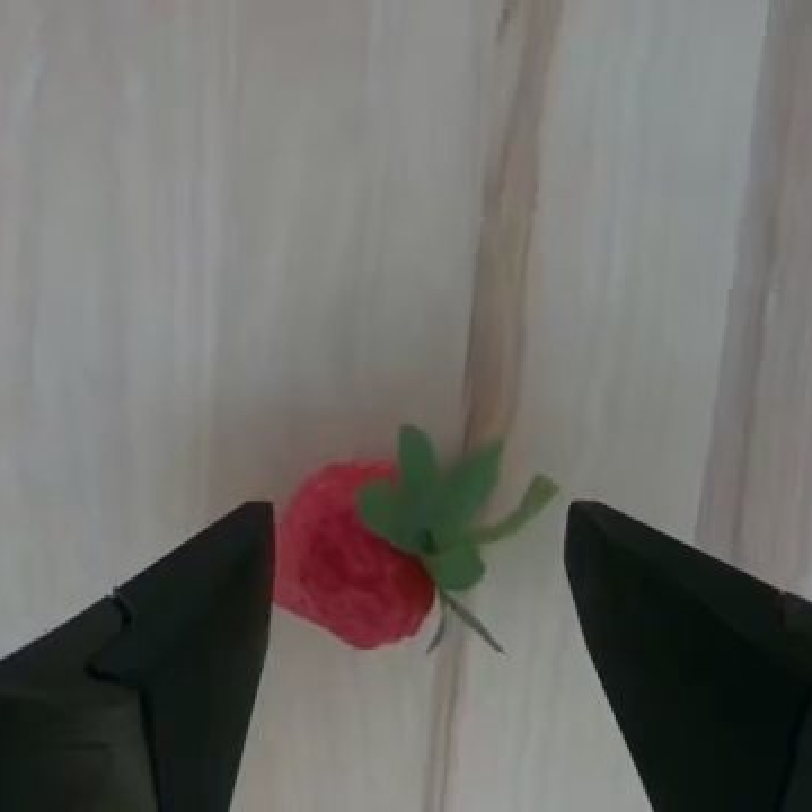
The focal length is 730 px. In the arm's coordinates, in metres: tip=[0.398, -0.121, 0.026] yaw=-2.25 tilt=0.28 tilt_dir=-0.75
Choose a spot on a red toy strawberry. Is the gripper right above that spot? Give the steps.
Red toy strawberry: pixel (352, 580)
Where the gripper would land: (413, 510)
Gap right in the image ≈ -0.011 m
Gap up in the image ≈ -0.012 m
Image right, in the arm's axes = (cos(yaw), sin(yaw)) = (cos(-2.25), sin(-2.25)) = (-0.628, -0.778)
Image up, in the arm's axes = (-sin(yaw), cos(yaw)) = (0.778, -0.628)
Move = gap right · image right + gap up · image up = -0.011 · (-0.628, -0.778) + (-0.012) · (0.778, -0.628) = (-0.002, 0.016) m
New position = tip + move = (0.398, -0.121) + (-0.002, 0.016) = (0.396, -0.105) m
Length of the move = √((-0.002)² + 0.016²) = 0.016 m
Lined up (within 0.02 m)? 0.016 < 0.02, so yes
